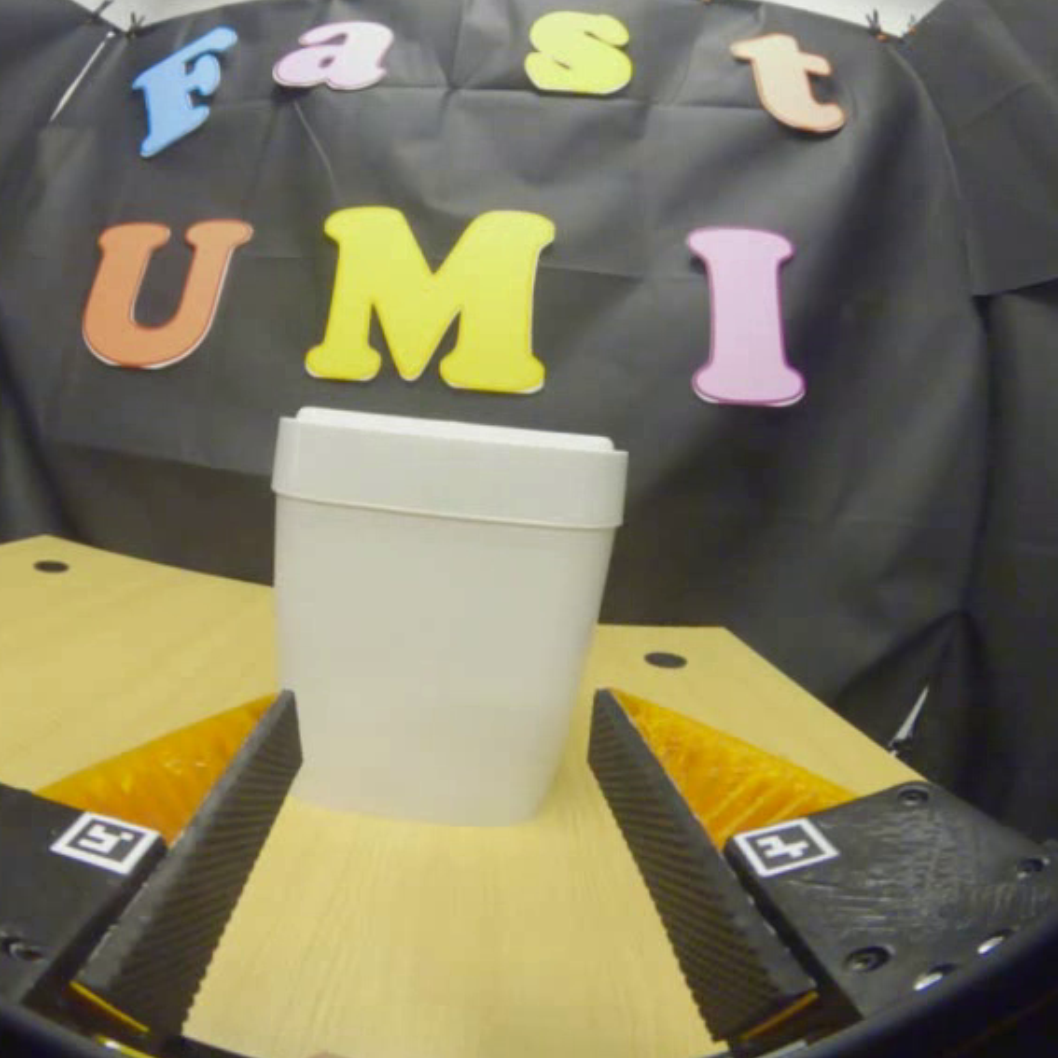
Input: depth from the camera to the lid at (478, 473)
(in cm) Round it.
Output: About 29 cm from the camera.
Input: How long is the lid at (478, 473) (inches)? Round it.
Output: Around 7 in, longest side.
